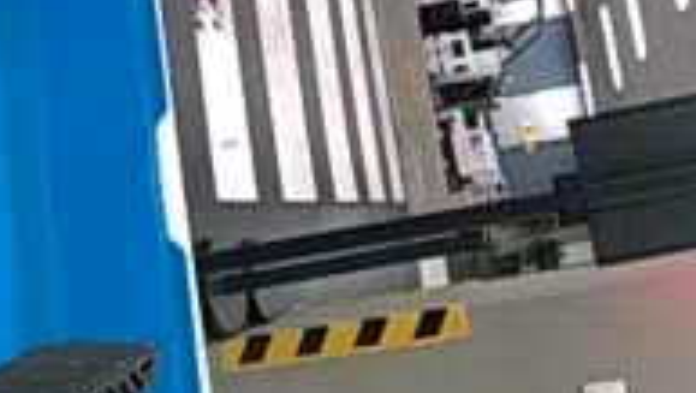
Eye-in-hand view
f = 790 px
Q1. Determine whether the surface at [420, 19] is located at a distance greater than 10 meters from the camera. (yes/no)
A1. no

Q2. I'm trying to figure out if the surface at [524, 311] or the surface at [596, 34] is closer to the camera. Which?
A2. That would be the surface at [524, 311].

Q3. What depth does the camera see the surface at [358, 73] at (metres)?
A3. About 5.54 meters from the camera.

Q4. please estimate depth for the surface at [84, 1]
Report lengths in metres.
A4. 0.51 meters or so.

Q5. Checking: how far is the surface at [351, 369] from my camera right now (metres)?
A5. Roughly 2.50 meters.

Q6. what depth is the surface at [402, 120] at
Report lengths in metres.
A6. Roughly 7.02 meters from the viewpoint.

